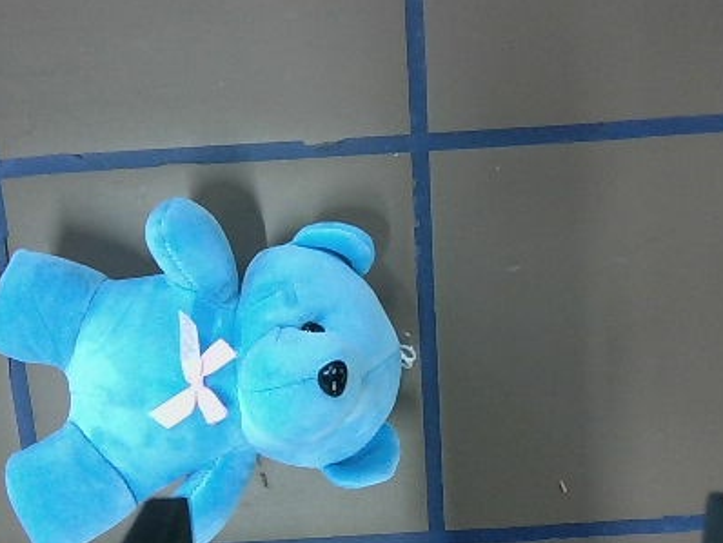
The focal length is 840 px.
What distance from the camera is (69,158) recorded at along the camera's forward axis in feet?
1.532

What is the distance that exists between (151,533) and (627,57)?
1.326 ft

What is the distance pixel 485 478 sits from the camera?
18.95 inches

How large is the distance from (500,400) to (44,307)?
249 mm

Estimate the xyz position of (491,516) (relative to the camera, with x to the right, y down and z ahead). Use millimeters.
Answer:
(76, 143, 483)

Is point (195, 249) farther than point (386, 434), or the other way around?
point (386, 434)

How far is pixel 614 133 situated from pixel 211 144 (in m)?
0.221

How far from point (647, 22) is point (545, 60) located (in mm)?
58

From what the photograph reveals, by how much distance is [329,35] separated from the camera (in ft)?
1.506

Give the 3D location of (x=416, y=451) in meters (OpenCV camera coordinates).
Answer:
(0.032, 0.104, 0.480)

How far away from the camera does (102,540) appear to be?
0.486m

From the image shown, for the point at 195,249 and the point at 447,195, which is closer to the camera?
the point at 195,249

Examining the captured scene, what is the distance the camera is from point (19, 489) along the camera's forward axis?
0.403m

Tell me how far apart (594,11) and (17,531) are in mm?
440

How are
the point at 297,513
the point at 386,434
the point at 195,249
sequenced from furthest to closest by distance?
the point at 297,513, the point at 386,434, the point at 195,249

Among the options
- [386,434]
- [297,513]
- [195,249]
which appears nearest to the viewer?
[195,249]

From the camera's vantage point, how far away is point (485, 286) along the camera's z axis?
0.471m

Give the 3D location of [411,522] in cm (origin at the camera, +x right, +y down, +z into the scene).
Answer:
(2.9, 14.6, 48.4)

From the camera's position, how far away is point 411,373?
0.476 m

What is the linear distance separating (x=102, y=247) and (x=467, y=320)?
208mm

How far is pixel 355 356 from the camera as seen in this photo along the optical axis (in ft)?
1.324

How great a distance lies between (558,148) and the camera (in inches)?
18.25

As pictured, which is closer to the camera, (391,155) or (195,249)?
(195,249)
